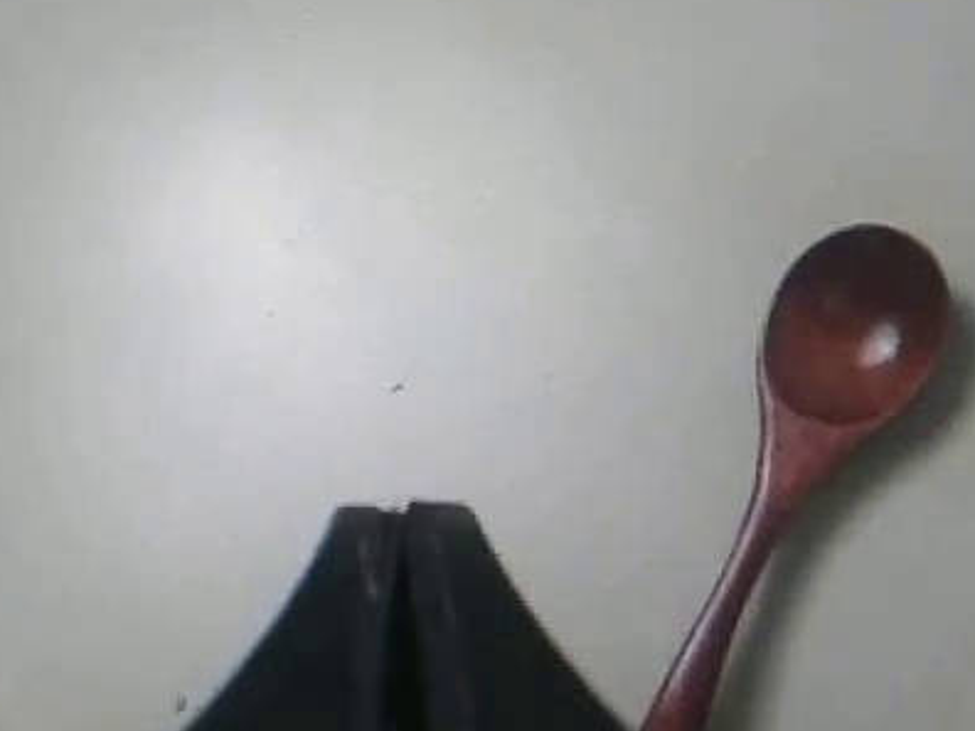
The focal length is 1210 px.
[request] In the photo, does the spoon located at column 806, row 446 appear to the left of the hand? (Y/N)
[reply] N
[request] Need depth of the spoon located at column 806, row 446 from the camera.
[reply] about 27.7 cm
